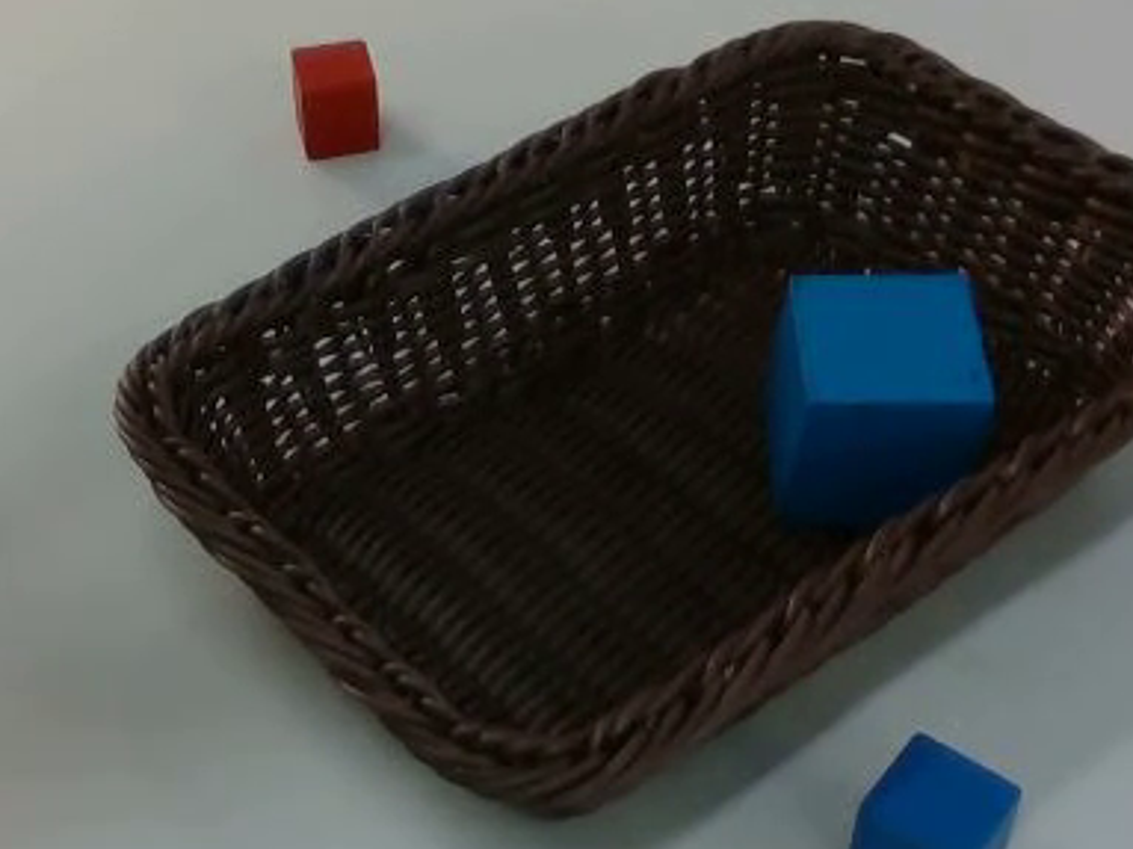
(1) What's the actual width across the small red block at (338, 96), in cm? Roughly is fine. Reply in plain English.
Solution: A grasp on the small red block at (338, 96) requires a jaw opening of about 3cm.
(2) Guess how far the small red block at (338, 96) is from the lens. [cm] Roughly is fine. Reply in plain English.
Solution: The range from the camera to the small red block at (338, 96) is 66cm.
